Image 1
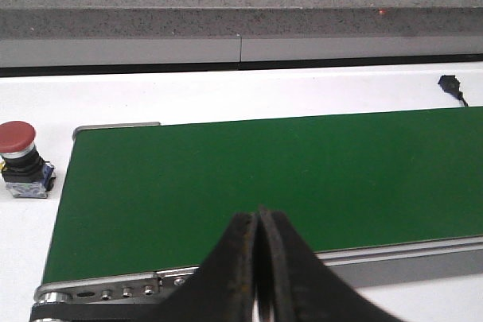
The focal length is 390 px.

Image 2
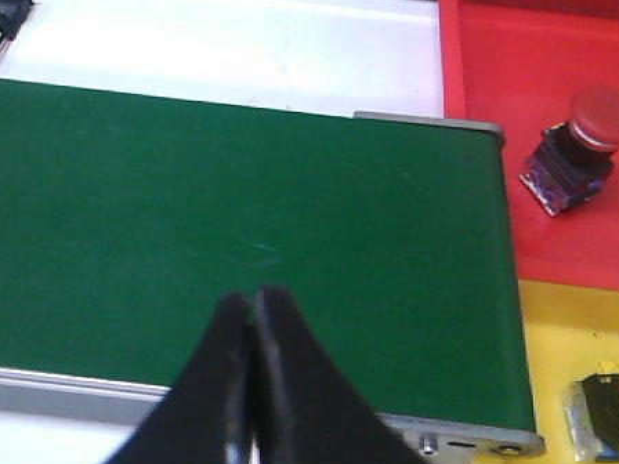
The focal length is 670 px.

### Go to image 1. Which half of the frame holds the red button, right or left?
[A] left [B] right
[A]

